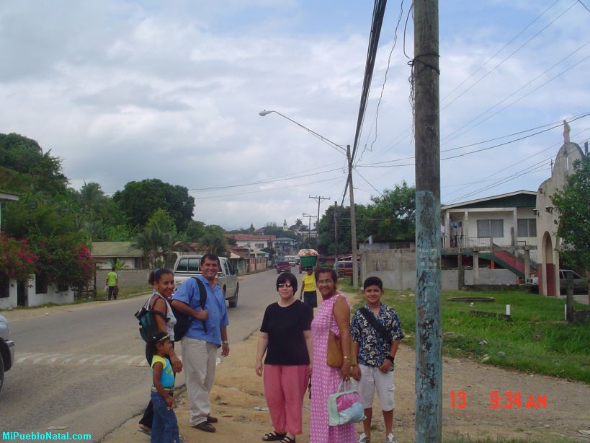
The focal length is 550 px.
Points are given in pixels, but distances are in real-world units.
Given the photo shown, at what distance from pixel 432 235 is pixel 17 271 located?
2145cm

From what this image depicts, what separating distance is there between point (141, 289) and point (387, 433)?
111 feet

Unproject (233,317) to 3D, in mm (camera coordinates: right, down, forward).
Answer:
(-2096, 3267, 18875)

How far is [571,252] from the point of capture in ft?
44.9

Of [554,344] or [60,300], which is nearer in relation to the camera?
[554,344]

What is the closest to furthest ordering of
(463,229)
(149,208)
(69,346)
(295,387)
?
(295,387) < (69,346) < (463,229) < (149,208)

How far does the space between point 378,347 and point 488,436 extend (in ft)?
5.22

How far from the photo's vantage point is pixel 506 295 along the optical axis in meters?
25.2

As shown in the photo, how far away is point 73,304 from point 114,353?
16001 millimetres

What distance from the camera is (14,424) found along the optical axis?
609 cm

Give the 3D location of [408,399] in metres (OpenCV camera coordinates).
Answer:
(1.64, 2.56, 7.94)

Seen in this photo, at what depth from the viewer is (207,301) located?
6012mm

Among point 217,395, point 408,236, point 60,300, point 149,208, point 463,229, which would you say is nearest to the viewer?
point 217,395

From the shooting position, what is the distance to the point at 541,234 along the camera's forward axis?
925 inches

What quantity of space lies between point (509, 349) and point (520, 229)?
30.7 metres

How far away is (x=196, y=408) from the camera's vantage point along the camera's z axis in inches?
231

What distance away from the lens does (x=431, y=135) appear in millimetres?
4719

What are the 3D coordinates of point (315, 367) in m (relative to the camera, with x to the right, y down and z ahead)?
(0.18, 1.32, 5.00)

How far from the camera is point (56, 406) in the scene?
688 cm

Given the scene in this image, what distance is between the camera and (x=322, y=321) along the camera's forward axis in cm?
497

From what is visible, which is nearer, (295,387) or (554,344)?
(295,387)

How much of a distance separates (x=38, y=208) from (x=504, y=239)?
1170 inches

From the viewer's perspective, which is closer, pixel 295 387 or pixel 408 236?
pixel 295 387
